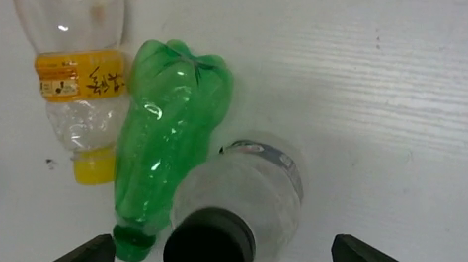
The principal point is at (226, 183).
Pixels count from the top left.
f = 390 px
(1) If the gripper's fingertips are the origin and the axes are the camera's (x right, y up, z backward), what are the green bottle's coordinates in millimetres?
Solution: [-23, 76, -67]
